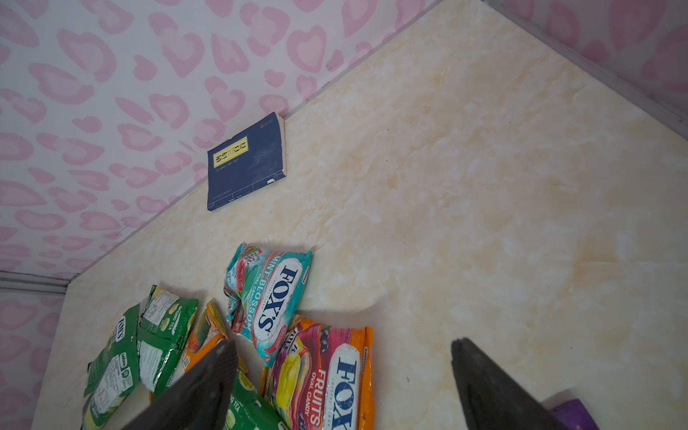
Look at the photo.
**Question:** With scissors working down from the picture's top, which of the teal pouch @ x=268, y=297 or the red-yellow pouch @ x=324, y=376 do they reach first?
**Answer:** the teal pouch

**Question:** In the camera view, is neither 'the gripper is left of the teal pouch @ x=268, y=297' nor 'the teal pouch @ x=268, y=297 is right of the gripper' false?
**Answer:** no

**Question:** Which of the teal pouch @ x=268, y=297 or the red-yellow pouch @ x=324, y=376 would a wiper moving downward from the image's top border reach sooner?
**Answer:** the teal pouch

